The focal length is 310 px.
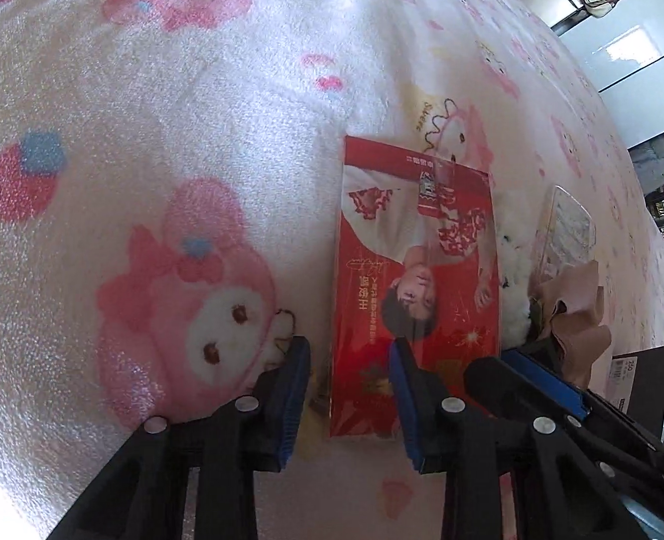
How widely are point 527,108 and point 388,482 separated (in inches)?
14.50

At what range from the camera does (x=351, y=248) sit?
0.128 m

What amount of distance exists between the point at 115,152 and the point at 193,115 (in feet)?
0.112

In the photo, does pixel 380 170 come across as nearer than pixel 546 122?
Yes

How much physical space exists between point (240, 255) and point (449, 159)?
147 mm

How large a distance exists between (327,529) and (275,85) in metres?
0.190

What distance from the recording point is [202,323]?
0.085m

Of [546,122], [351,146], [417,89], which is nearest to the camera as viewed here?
[351,146]

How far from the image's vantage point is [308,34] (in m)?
0.132

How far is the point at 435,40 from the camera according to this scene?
19.8 cm

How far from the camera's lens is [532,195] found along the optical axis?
0.223m

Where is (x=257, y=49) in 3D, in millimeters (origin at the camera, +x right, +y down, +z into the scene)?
(-37, -103, 115)

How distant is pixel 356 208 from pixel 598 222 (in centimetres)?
40.8

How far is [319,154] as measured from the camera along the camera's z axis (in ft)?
0.419

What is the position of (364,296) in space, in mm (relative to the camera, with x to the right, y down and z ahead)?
(13, 11, 125)

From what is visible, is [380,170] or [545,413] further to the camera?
[380,170]

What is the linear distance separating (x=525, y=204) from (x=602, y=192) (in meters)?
0.333

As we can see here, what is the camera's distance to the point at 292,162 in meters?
0.120

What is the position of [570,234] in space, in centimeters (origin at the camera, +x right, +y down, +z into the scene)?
(23.2, -3.5, 23.3)

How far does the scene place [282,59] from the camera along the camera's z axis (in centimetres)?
12.2

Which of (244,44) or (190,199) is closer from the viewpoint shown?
(190,199)

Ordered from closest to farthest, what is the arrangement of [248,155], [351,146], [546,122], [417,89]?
[248,155]
[351,146]
[417,89]
[546,122]

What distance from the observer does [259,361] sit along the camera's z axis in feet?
0.315
